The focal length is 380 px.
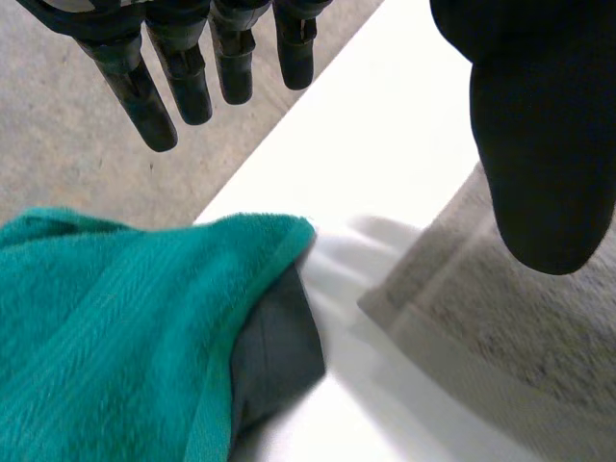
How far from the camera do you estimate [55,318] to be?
18.9cm

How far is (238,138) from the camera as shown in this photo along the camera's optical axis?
1.952ft

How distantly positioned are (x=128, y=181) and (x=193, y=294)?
0.398 meters

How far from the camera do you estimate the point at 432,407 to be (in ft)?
0.499

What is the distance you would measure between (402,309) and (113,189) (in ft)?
1.590

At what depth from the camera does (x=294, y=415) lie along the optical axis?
197 mm

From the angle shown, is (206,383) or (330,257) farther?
(330,257)

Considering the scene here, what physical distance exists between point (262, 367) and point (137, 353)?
0.203 feet

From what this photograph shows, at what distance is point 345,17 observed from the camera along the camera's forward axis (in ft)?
2.047

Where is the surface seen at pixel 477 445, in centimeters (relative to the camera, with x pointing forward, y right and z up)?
(13.5, 6.1, -7.6)

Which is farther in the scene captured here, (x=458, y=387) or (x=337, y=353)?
(x=337, y=353)

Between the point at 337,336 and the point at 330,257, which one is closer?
the point at 337,336

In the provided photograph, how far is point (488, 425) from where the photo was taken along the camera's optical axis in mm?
137

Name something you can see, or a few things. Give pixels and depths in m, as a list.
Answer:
- dark cloth (274, 346): 0.204 m

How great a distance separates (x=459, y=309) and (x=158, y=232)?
184 mm

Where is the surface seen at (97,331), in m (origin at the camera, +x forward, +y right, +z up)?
(0.188, -0.106, -0.049)

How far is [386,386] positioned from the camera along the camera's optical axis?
0.563 feet

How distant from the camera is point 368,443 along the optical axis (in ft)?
0.526
